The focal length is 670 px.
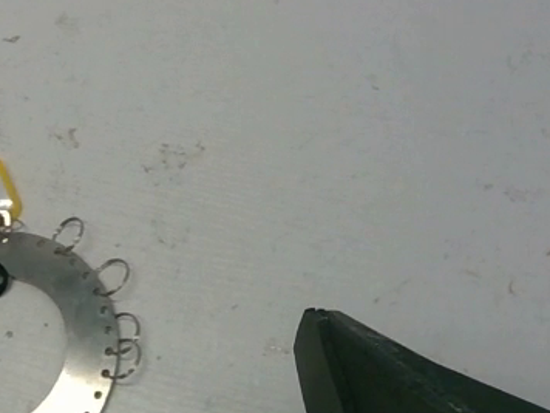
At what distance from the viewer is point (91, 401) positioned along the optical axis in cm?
31.8

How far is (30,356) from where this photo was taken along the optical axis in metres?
0.330

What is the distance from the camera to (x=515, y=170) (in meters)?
0.397

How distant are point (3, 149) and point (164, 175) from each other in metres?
0.103

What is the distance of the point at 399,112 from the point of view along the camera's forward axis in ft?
1.361

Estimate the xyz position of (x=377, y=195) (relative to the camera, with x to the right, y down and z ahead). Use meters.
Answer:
(0.053, -0.005, 0.386)

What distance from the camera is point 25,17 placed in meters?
0.446

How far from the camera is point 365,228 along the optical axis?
1.233 feet

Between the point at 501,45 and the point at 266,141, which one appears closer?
the point at 266,141

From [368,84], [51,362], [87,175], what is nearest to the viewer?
[51,362]

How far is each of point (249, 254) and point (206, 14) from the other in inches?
6.99

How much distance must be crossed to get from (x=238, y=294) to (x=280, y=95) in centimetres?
13.2

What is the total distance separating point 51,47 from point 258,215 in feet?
0.613

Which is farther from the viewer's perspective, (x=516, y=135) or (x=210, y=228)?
(x=516, y=135)

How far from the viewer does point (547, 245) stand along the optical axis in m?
0.376

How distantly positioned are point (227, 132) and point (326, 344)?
0.922 ft

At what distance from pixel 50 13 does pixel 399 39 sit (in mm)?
230

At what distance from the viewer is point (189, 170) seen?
39.0 cm

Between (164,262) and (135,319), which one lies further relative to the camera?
(164,262)

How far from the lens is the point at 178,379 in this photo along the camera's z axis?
0.329 m

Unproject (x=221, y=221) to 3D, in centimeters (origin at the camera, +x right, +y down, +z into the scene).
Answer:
(-3.0, 0.9, 37.4)

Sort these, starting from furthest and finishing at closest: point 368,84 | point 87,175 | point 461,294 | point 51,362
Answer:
1. point 368,84
2. point 87,175
3. point 461,294
4. point 51,362

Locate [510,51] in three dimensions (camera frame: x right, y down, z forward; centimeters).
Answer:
(13.5, -9.1, 43.9)
